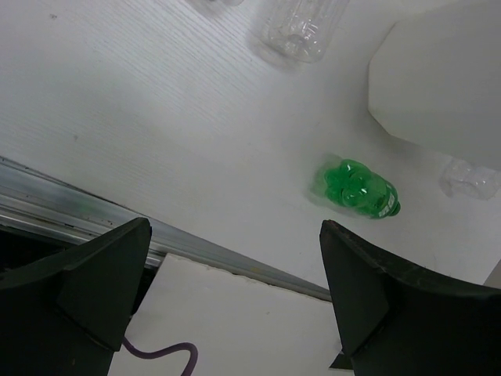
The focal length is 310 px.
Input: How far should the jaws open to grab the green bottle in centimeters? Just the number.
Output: 5.6
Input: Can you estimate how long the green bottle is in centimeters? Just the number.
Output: 12.6
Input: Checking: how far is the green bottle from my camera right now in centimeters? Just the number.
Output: 38.4
